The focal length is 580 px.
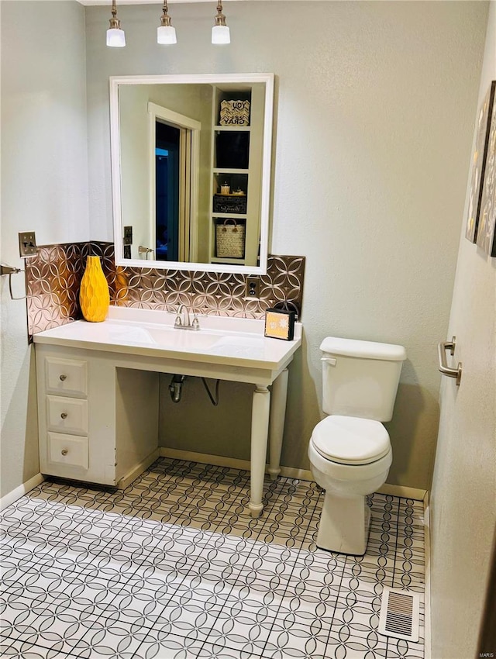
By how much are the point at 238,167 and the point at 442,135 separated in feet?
3.20

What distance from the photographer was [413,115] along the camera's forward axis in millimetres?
2680

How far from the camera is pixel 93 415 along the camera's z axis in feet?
9.39

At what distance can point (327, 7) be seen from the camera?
8.84 feet

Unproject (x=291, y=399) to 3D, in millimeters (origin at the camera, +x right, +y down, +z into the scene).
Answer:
(234, 375, 3113)

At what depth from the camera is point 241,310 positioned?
310 centimetres

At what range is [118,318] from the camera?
327 centimetres

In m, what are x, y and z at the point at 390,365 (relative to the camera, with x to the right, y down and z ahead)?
(0.67, 0.17, 2.74)

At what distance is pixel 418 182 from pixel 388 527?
163 centimetres

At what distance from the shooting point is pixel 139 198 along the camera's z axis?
10.3 ft

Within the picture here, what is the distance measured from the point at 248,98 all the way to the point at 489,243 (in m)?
1.86

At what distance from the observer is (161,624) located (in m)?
2.05

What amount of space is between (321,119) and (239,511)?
193 cm

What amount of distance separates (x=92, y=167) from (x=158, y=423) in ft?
4.85

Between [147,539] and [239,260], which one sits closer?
[147,539]

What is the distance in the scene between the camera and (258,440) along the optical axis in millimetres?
2689

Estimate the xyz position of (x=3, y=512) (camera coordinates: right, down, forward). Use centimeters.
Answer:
(-114, 85, 271)

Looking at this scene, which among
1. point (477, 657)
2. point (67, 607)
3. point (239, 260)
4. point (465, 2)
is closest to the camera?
point (477, 657)

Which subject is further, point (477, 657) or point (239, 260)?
point (239, 260)

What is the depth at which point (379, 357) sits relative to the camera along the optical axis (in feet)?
8.96

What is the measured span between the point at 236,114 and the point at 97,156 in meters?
0.81

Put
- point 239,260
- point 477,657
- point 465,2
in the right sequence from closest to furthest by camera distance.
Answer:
1. point 477,657
2. point 465,2
3. point 239,260

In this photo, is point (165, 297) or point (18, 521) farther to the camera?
point (165, 297)
